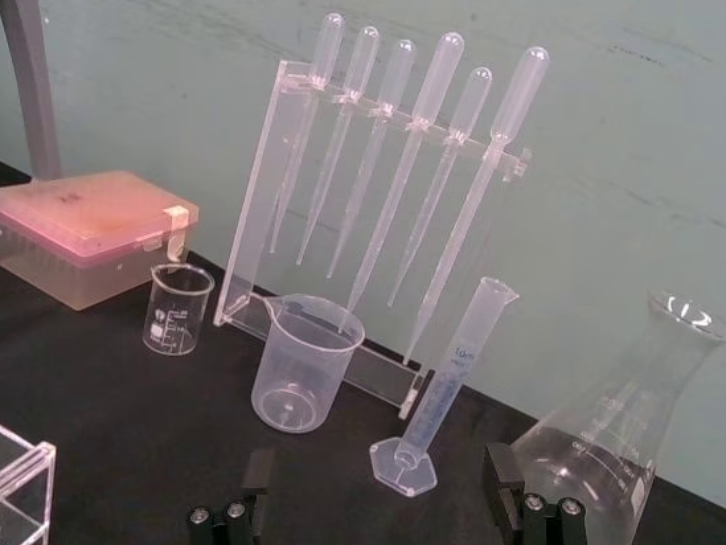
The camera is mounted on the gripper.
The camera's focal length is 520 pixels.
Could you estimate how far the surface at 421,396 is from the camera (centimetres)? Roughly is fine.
Approximately 39cm
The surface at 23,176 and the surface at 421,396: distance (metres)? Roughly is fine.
Approximately 0.42m
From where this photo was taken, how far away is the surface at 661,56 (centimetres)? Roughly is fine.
Approximately 52cm
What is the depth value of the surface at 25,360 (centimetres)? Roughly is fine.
Approximately 29cm
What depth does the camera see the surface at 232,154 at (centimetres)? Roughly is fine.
Approximately 71cm
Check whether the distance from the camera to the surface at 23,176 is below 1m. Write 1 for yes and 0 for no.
1
